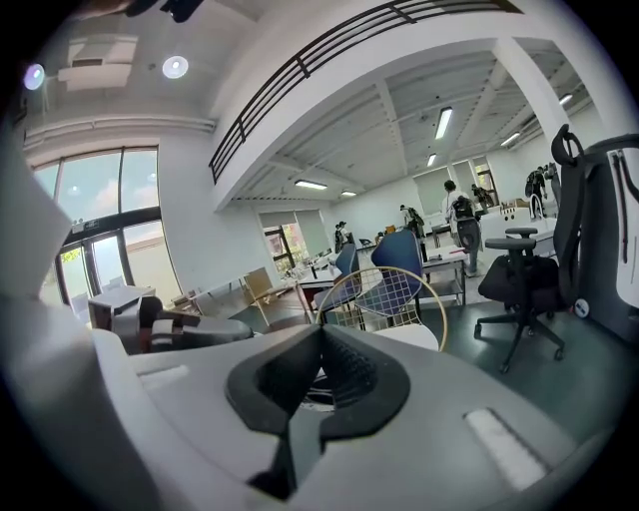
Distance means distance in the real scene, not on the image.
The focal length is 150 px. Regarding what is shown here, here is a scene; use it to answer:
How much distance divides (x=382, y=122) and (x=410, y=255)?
2.584 meters

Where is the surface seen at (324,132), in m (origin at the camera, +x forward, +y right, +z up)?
(2.092, 0.031, 1.973)

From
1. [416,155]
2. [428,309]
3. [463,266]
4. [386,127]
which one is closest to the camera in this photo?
[463,266]

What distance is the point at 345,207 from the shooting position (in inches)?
247.04

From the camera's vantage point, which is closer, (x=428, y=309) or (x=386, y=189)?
(x=428, y=309)

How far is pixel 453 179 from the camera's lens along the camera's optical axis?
4.165 meters

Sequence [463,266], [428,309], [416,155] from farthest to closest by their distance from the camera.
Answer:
1. [416,155]
2. [428,309]
3. [463,266]

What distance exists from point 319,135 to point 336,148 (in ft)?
2.026

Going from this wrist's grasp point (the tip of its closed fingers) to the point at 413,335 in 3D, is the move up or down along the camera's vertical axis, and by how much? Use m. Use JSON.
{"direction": "down", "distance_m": 0.283}

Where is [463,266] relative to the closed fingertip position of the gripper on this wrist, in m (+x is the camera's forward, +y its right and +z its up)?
(0.868, 1.166, -0.068)

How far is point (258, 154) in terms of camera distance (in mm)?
1818

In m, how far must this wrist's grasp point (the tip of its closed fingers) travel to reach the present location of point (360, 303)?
1.012

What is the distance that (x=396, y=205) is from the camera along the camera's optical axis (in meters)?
5.305

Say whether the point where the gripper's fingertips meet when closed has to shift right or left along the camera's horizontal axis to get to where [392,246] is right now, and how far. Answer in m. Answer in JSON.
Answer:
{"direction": "right", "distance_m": 0.547}

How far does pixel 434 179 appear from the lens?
180.63 inches

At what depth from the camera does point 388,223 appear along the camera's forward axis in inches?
215.72

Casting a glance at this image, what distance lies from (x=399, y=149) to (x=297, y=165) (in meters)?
2.562

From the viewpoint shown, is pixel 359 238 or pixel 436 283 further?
pixel 359 238

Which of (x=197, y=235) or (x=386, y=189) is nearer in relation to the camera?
(x=197, y=235)

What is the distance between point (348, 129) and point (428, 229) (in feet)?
15.775

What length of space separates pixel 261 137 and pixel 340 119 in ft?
3.991

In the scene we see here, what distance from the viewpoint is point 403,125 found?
221.4 centimetres

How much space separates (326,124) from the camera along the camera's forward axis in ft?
6.241

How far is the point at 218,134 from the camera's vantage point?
270.5cm

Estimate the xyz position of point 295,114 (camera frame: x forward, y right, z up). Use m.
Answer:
(1.379, -0.327, 1.612)

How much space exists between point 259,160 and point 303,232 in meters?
3.584

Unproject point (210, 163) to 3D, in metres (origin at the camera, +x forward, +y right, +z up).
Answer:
(2.881, -2.782, 2.200)
